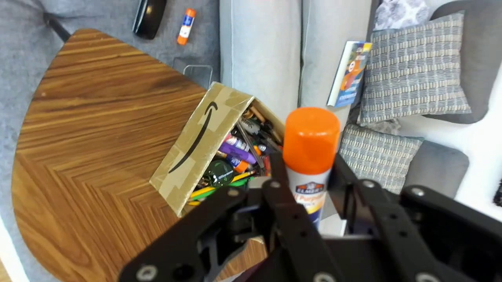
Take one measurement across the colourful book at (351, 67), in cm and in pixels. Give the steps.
Real span ≈ 28.0 cm
Edge pixels: (339, 107), (360, 41)
Span in the image = √((360 - 339)² + (107 - 41)²) = 69 px
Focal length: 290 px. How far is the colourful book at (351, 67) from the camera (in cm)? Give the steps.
Depth = focal length · real span / span in the image = 290 · 28.0 / 69 = 117.7 cm
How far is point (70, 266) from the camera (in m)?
0.430
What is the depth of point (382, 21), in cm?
172.5
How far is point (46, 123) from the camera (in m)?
0.351
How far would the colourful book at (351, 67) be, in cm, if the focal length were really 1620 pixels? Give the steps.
Depth = focal length · real span / span in the image = 1620 · 28.0 / 69 = 657.4 cm
